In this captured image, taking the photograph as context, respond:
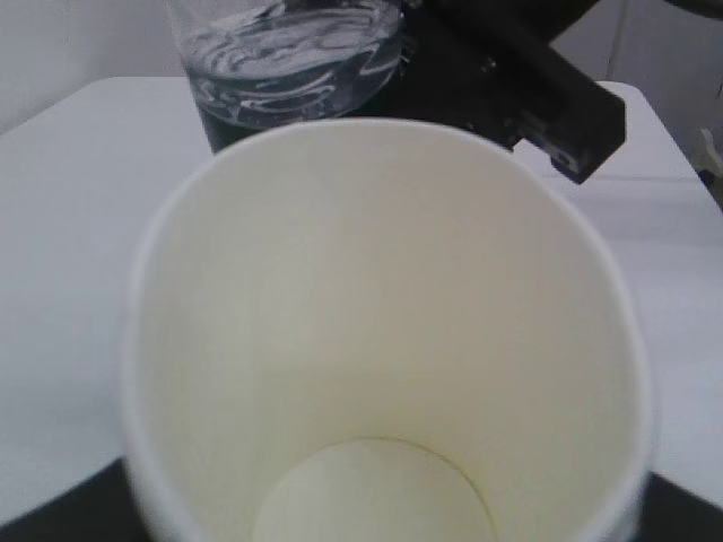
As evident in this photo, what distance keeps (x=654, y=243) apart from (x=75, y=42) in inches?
22.30

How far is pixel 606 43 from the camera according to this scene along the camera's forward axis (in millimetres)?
1513

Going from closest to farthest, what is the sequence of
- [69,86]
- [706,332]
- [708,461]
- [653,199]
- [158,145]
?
[708,461] → [706,332] → [653,199] → [158,145] → [69,86]

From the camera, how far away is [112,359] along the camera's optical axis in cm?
26.4

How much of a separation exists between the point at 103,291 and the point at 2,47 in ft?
1.09

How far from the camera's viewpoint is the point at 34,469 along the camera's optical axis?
0.711 feet

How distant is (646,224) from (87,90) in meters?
0.54

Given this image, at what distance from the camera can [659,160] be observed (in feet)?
1.36

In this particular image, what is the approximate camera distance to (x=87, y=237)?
1.157ft

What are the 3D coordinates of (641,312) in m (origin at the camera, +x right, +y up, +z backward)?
(0.139, -0.030, -0.279)

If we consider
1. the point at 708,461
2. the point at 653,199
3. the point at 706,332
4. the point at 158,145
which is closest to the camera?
the point at 708,461

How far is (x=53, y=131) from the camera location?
496 mm

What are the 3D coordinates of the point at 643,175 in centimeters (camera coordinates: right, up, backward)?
(19.9, 5.4, -39.5)

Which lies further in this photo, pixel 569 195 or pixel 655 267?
pixel 569 195

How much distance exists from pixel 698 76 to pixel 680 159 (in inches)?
56.37

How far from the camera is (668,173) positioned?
0.40 metres

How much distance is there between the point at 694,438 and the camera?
21.8cm

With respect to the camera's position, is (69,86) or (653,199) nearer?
(653,199)

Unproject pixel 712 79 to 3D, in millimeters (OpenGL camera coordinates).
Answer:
(990, 489, -1583)

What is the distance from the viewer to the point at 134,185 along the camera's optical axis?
40.7 cm

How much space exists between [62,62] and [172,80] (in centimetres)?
10.4

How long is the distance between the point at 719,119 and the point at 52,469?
1.93 metres

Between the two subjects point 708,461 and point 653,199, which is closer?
point 708,461
